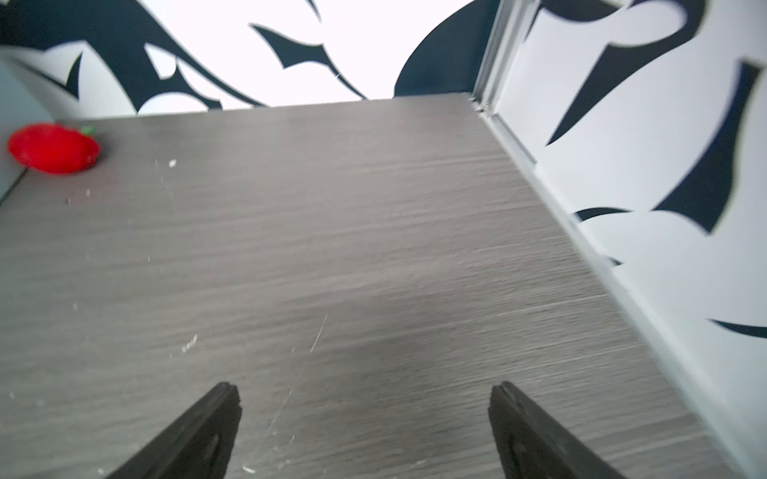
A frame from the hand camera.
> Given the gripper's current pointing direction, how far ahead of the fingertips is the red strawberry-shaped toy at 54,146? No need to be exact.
approximately 9 in
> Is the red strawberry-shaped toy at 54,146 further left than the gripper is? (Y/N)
Y
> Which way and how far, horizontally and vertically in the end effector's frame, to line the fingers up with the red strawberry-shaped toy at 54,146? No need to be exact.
13 in left, then 2 in up
